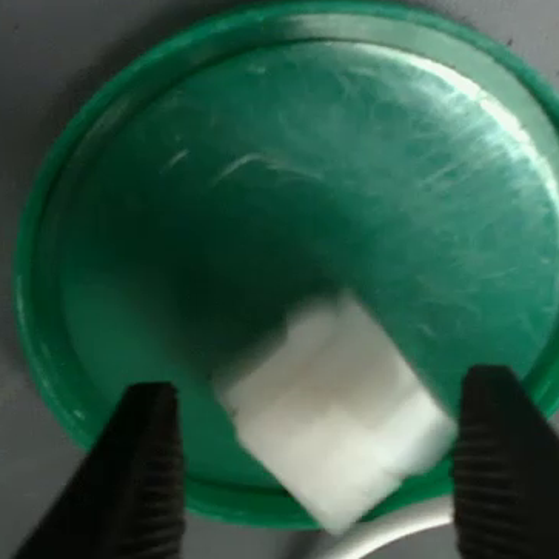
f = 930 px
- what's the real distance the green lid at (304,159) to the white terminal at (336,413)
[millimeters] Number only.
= 38
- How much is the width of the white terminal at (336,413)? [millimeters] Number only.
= 27
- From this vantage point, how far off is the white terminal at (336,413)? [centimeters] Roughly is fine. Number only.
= 14
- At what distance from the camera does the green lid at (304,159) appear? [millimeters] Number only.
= 133
